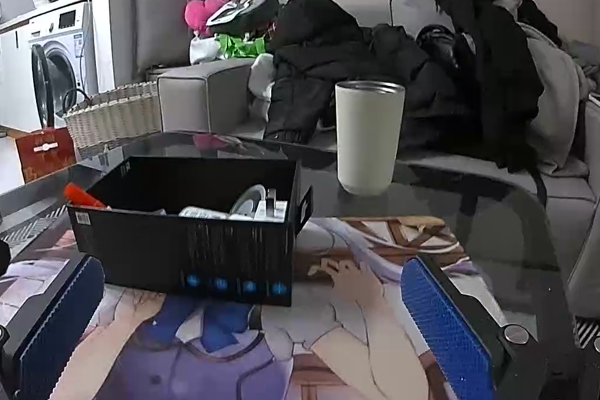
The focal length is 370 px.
I'm wondering how far the cup at pixel (368,137) is from the box at pixel (189,250).
A. 250 millimetres
B. 1271 millimetres
C. 430 millimetres
D. 739 millimetres
Answer: A
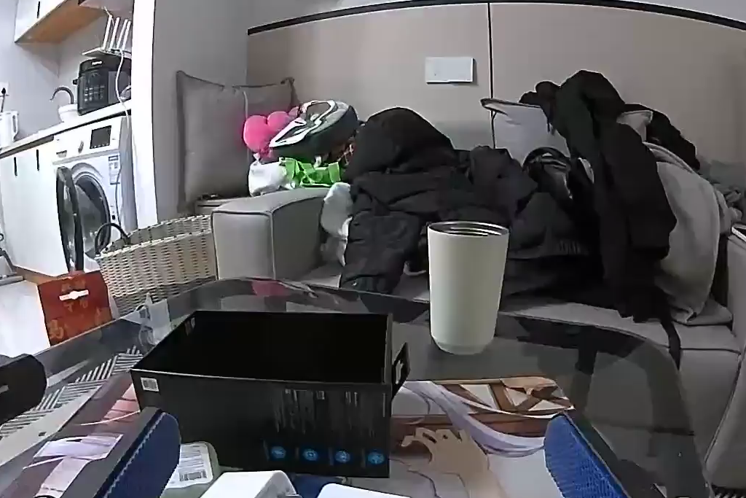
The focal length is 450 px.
I'm wondering how far the black box at pixel (269,390) is from the cream tumbler at pixel (466,288).
A. 2353 millimetres
B. 523 millimetres
C. 247 millimetres
D. 1109 millimetres
Answer: C
